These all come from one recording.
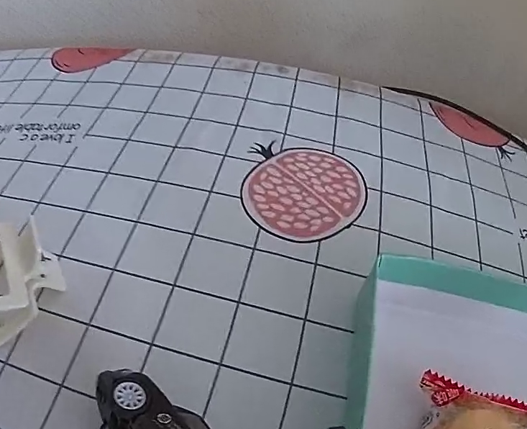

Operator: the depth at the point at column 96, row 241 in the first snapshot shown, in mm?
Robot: The point at column 96, row 241 in the first snapshot shown sits about 201 mm away.
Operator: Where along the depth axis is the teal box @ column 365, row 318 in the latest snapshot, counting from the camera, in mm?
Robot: 161 mm.
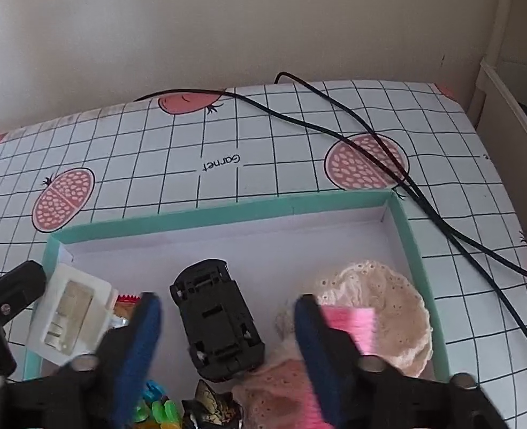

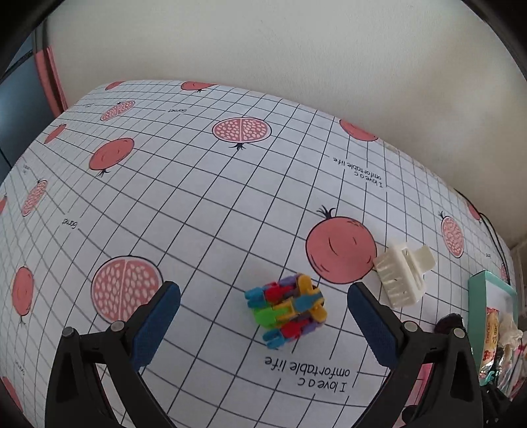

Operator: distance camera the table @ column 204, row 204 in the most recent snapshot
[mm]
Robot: The camera is 170 mm from the table @ column 204, row 204 in the most recent snapshot.
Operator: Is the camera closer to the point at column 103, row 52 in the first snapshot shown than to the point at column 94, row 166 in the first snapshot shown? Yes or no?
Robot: no
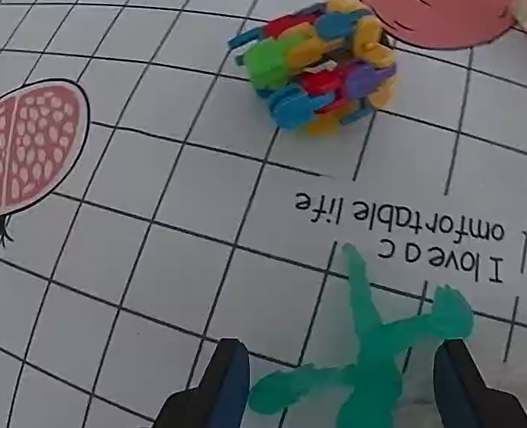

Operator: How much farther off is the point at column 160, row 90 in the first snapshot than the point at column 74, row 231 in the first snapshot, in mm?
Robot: Something like 83 mm.
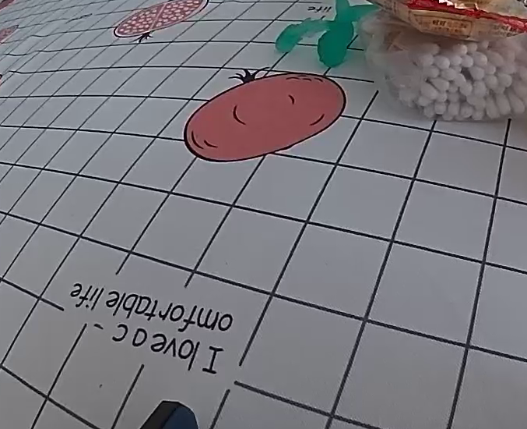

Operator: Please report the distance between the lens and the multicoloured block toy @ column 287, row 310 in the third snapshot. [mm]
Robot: 100 mm from the camera.
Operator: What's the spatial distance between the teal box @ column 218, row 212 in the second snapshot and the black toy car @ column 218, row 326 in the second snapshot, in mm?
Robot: Around 71 mm.
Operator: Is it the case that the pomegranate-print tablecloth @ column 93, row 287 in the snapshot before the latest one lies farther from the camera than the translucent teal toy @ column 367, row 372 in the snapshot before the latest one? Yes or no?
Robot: yes
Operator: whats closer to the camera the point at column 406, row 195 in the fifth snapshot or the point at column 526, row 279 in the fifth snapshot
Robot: The point at column 526, row 279 in the fifth snapshot is the nearer one.
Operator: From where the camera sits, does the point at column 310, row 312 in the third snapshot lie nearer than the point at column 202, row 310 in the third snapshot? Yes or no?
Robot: yes
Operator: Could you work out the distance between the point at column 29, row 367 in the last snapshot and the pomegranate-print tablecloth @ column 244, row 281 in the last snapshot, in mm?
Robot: Straight line: 82 mm.
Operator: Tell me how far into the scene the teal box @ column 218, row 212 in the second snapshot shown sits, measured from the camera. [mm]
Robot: Looks like 198 mm.
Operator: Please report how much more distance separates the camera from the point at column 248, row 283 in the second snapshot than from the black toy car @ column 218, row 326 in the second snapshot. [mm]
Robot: Just about 39 mm.
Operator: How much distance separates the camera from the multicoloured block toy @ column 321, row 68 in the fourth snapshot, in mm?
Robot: About 128 mm from the camera.
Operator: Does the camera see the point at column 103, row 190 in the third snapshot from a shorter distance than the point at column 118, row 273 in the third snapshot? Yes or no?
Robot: no
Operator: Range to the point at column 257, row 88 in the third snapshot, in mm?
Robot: It's 341 mm away.
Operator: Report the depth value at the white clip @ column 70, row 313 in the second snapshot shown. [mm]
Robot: Around 139 mm.
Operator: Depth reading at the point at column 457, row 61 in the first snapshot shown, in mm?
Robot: It's roughly 342 mm from the lens.
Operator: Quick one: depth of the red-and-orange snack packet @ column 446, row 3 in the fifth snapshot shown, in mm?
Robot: About 142 mm from the camera.
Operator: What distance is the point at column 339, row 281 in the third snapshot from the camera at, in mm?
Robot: Looks like 148 mm.
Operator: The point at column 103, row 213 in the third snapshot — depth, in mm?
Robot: The depth is 154 mm.
